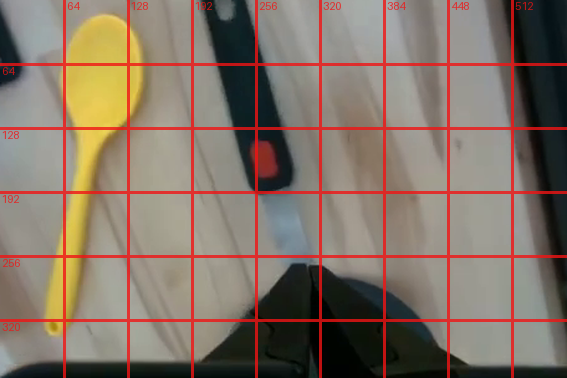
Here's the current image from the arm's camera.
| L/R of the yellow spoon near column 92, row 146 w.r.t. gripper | left |
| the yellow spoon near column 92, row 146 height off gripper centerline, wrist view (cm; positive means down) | -1 |
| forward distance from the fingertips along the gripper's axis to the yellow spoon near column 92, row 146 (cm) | 13 |
